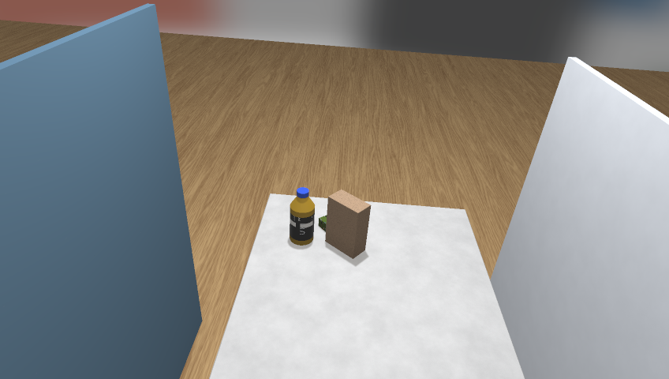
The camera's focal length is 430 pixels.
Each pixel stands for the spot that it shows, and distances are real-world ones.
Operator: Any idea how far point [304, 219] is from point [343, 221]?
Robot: 98 millimeters
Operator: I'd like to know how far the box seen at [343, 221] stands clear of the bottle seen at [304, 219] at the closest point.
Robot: 32 millimeters
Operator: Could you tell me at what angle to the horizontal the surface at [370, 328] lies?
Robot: 0°
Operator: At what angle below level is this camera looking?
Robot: 32°
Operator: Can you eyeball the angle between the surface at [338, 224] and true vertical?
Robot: 0°
